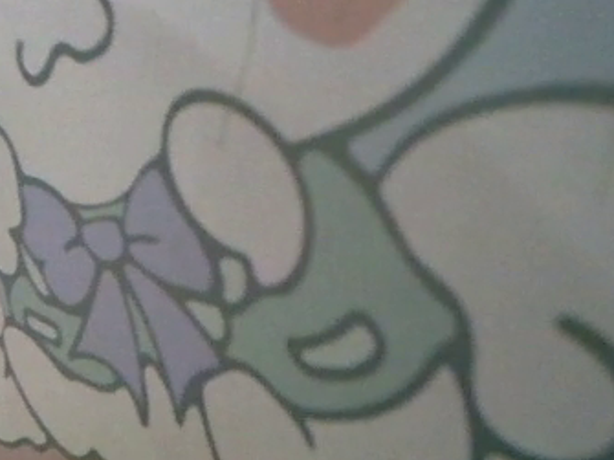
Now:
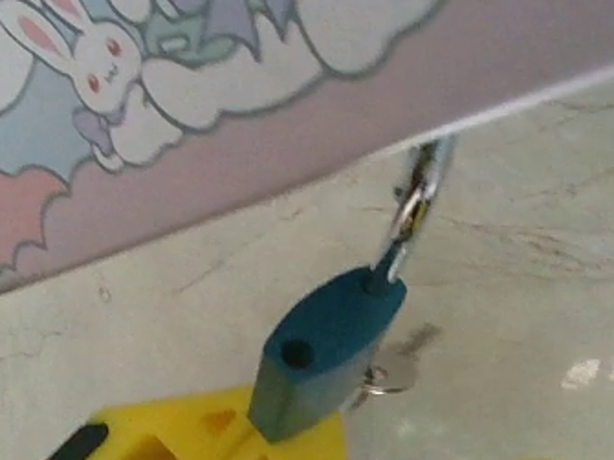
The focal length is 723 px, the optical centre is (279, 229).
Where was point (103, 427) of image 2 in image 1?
moved
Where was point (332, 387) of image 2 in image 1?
moved
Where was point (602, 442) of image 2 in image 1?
out of view
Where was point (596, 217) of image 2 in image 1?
out of view
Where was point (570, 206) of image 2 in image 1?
out of view
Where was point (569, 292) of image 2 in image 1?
out of view
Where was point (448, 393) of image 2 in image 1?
out of view
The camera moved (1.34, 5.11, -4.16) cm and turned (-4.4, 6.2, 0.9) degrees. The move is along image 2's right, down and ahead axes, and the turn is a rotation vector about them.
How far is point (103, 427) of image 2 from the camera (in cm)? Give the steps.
In image 1: it moved, so can't triangulate
Depth ≈ 13.1 cm
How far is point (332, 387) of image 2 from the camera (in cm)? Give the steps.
In image 1: it moved, so can't triangulate
Depth ≈ 11.0 cm
